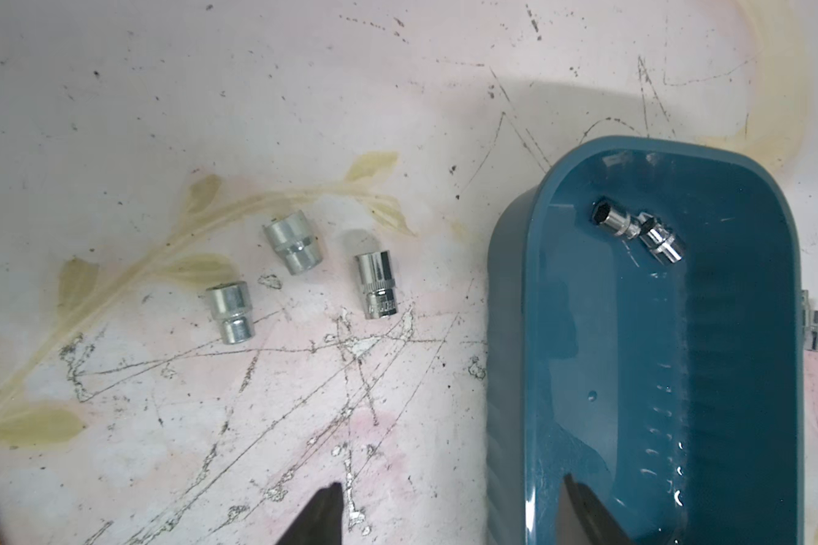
Relative to where the gripper currently aims, the small socket at (229, 298) lies 3.6 inches left and 0.2 inches up.
Only counting the approach direction, the small socket at (229, 298) is forward of the fingertip plane by 3.4 inches.
